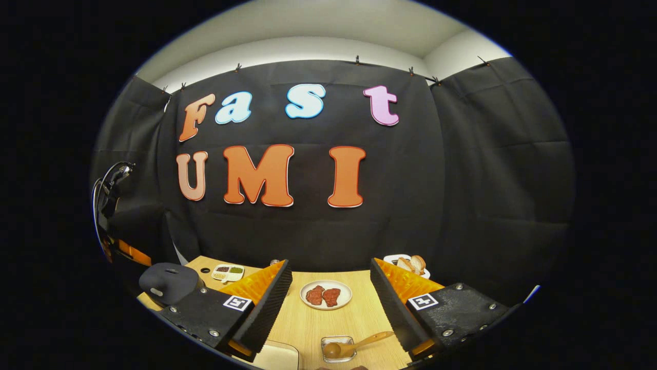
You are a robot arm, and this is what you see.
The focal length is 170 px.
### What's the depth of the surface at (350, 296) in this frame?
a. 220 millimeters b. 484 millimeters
b. 484 millimeters

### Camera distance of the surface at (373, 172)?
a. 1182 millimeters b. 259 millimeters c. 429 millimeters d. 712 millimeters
d. 712 millimeters

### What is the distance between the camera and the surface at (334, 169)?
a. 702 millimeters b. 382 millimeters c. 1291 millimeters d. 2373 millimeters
a. 702 millimeters

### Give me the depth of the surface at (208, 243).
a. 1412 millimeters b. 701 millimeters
b. 701 millimeters

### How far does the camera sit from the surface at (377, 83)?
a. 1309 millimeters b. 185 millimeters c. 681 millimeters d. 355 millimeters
c. 681 millimeters

